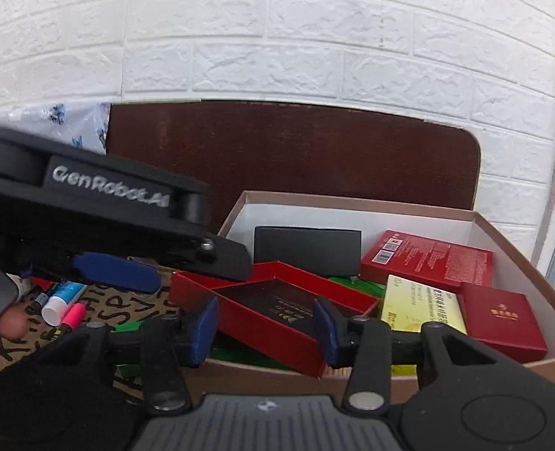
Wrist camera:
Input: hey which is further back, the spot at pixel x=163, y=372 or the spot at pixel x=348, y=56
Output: The spot at pixel x=348, y=56.
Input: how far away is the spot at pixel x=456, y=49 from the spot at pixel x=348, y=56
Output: 167 millimetres.
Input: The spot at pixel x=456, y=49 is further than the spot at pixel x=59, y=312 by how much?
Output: 60 millimetres.
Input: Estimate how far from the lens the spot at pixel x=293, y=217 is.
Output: 400 millimetres.
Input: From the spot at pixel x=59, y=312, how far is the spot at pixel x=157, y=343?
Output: 338 millimetres.
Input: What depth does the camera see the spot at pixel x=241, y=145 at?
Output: 398 millimetres.
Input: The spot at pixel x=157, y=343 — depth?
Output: 78 millimetres.
